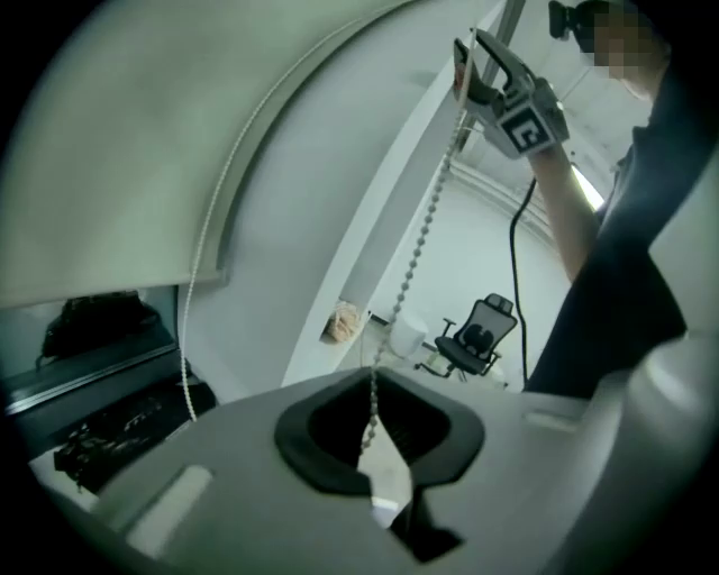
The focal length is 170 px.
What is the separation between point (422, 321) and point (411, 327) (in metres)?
0.31

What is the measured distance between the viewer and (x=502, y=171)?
161.4 centimetres

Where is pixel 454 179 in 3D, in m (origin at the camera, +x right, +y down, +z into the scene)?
(1.280, -1.528, 2.019)

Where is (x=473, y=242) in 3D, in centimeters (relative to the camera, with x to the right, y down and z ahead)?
(158.0, -63.6, 217.5)

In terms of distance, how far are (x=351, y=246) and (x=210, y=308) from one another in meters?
0.30

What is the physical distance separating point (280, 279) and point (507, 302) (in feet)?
7.48

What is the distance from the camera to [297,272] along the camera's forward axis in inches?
8.40

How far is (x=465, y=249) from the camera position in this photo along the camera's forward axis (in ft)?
7.27

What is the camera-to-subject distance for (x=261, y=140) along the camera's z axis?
20.5 cm

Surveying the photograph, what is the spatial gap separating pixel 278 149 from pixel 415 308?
251.8 cm

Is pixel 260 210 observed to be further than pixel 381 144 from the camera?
Yes

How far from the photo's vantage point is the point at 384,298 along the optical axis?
253.8 centimetres

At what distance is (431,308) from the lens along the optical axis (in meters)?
2.44

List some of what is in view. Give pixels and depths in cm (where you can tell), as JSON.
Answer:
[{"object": "office chair", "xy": [480, 331], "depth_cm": 176.9}, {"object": "bead chain", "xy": [420, 242]}]

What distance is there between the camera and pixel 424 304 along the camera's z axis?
245.5 cm

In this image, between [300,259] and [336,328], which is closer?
[300,259]

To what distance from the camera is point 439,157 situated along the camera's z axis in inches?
32.87

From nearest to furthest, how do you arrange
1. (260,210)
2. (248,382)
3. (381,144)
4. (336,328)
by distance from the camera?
(381,144) < (260,210) < (248,382) < (336,328)
